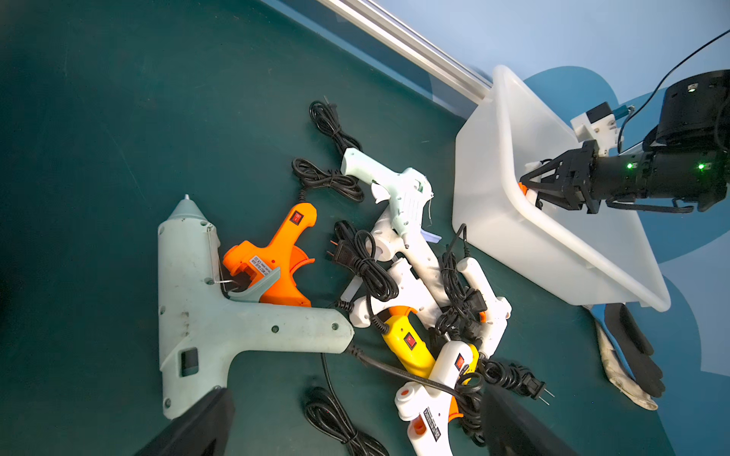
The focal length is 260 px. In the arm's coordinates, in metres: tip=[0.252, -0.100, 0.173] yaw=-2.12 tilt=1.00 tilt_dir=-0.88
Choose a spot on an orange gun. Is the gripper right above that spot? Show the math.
Orange gun: at (247, 258)
Going straight down, the gripper lands at: (277, 377)
Gap right in the image ≈ -0.043 m
Gap up in the image ≈ 0.089 m
Image right, in the arm's axes = (cos(yaw), sin(yaw)) = (cos(-2.12), sin(-2.12)) = (-0.522, -0.853)
Image up, in the arm's axes = (-sin(yaw), cos(yaw)) = (0.853, -0.522)
Move = gap right * image right + gap up * image up = -0.043 * (-0.522, -0.853) + 0.089 * (0.853, -0.522) = (0.098, -0.010) m
New position = tip + move = (0.252, -0.100) + (0.098, -0.010) = (0.350, -0.110) m
Distance to move = sqrt(0.098^2 + (-0.010)^2) = 0.099 m
Lined up (within 0.02 m)? 0.099 >= 0.02, so no
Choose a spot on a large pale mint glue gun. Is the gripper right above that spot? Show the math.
Large pale mint glue gun: at (211, 326)
Going straight down, the gripper lands at: (277, 377)
Gap right in the image ≈ -0.058 m
Gap up in the image ≈ 0.031 m
Image right, in the arm's axes = (cos(yaw), sin(yaw)) = (cos(-2.12), sin(-2.12)) = (-0.522, -0.853)
Image up, in the arm's axes = (-sin(yaw), cos(yaw)) = (0.853, -0.522)
Move = gap right * image right + gap up * image up = -0.058 * (-0.522, -0.853) + 0.031 * (0.853, -0.522) = (0.057, 0.033) m
New position = tip + move = (0.252, -0.100) + (0.057, 0.033) = (0.309, -0.067) m
Distance to move = sqrt(0.057^2 + 0.033^2) = 0.066 m
Lined up (within 0.02 m)? 0.066 >= 0.02, so no
